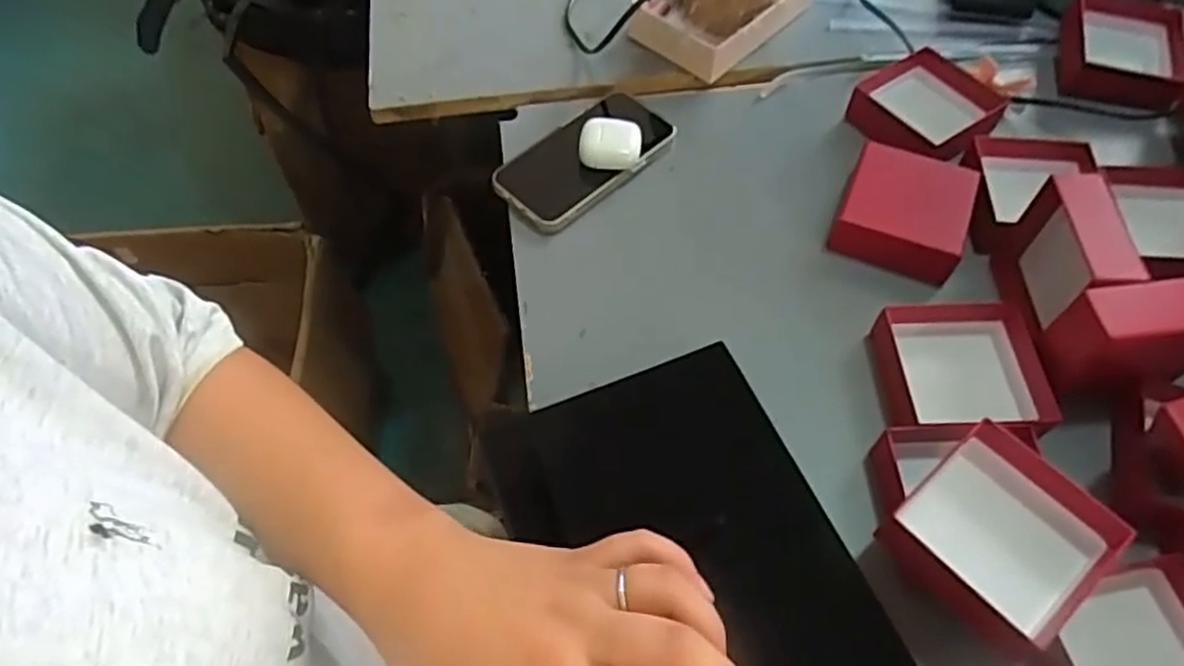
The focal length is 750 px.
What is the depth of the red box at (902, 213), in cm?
55.5
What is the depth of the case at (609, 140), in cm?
58.7
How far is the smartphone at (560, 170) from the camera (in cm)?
59.7
